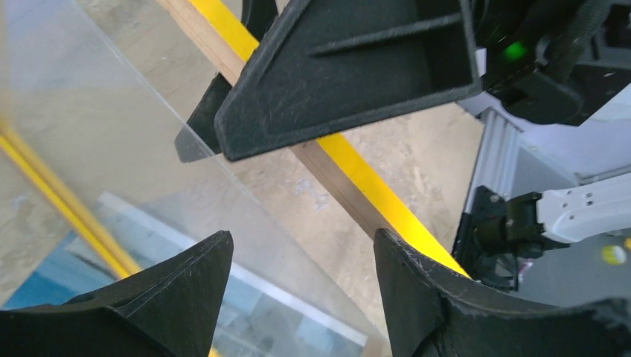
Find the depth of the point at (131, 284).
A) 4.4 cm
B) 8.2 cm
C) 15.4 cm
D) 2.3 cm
B
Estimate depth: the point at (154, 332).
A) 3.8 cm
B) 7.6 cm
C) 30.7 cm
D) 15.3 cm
B
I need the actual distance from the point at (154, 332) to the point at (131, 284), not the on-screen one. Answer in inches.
0.6 in
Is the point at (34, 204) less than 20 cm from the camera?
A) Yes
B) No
B
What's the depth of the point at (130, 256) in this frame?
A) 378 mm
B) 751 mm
A
